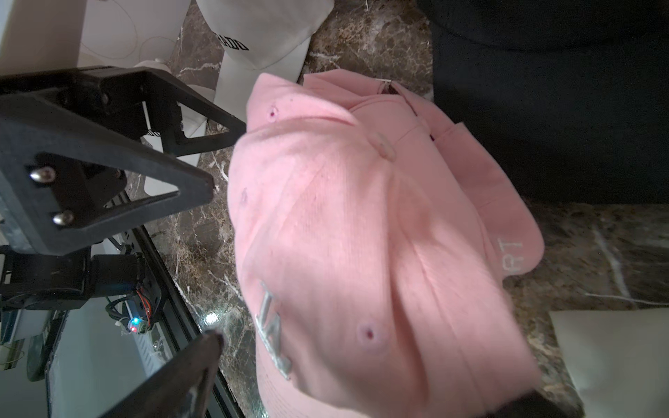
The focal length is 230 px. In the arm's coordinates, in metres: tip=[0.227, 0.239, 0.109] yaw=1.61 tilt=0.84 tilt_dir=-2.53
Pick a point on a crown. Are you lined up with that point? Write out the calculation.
Crown: pixel (361, 235)
Going straight down, the gripper lands at: (402, 305)
Offset right in the picture ≈ 0.022 m (measured parallel to the ground, though from here the point appears left of the landing spot)
Offset up in the picture ≈ 0.037 m
Picture right, in the arm's axes = (cos(yaw), sin(yaw)) = (cos(1.61), sin(1.61)) = (-0.039, 0.999)
Picture up, in the arm's axes = (-sin(yaw), cos(yaw)) = (-0.999, -0.039)
Move = offset right · picture right + offset up · picture up = 0.022 · (-0.039, 0.999) + 0.037 · (-0.999, -0.039) = (-0.038, 0.021) m
New position = tip + move = (0.227, 0.239) + (-0.038, 0.021) = (0.189, 0.260) m
Length of the move = √((-0.038)² + 0.021²) = 0.043 m
Lined up (within 0.02 m)? 0.043 ≥ 0.02, so no
